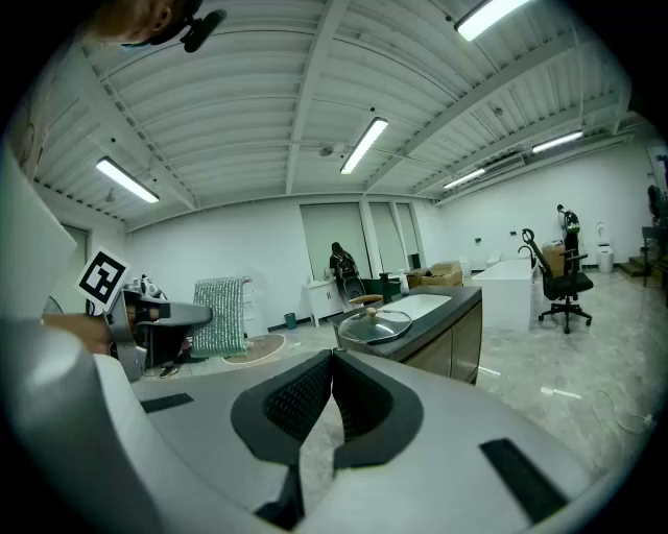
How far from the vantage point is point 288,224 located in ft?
10.555

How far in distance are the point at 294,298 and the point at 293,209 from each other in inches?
76.63

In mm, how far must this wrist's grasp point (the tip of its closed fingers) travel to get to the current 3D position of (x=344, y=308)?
2770

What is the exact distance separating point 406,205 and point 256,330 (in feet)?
17.336

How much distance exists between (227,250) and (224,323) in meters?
3.287

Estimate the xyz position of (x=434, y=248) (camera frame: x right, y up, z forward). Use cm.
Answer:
(331.2, 78.9, 464.1)

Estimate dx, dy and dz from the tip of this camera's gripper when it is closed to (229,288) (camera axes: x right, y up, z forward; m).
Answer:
(-0.169, 0.027, 0.129)

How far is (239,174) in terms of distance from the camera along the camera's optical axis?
2.221 m

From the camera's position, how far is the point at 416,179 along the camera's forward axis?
3.617 meters

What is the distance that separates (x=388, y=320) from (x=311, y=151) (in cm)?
271.5

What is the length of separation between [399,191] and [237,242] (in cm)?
431.4

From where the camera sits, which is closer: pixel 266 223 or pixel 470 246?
pixel 266 223

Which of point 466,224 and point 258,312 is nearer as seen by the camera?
point 258,312

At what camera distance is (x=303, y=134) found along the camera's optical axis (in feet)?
5.746

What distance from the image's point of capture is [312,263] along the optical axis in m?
3.458

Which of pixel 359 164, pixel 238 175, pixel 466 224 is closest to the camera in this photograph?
pixel 238 175

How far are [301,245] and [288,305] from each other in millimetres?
1275

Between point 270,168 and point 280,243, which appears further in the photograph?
point 280,243

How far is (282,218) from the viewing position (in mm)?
3178

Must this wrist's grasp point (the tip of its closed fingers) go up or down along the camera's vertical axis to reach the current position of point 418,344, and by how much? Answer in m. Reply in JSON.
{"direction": "down", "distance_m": 0.204}

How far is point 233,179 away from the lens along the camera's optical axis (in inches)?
90.31

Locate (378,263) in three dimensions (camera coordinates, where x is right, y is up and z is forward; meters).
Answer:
(1.124, 0.236, 3.904)

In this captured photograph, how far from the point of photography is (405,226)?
4.478m

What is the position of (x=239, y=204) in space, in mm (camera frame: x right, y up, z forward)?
(-1995, 1435, 2888)

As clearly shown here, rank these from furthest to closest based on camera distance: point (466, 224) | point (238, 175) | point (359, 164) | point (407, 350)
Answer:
point (466, 224)
point (359, 164)
point (238, 175)
point (407, 350)

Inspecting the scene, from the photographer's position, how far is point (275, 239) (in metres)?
3.113

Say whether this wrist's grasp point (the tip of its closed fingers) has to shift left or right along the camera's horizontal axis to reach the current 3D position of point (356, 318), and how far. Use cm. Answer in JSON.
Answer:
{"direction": "right", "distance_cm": 11.4}
